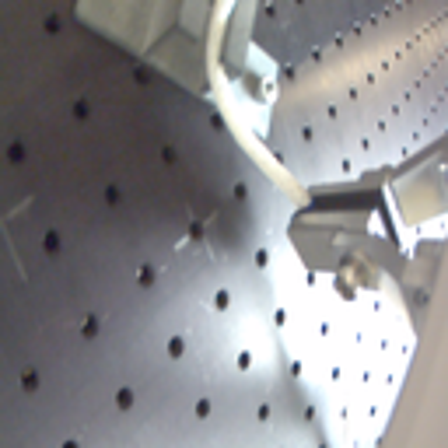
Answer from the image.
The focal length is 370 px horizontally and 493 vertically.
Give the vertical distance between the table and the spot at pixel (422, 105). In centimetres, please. 0.0
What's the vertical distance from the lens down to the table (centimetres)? 12.1
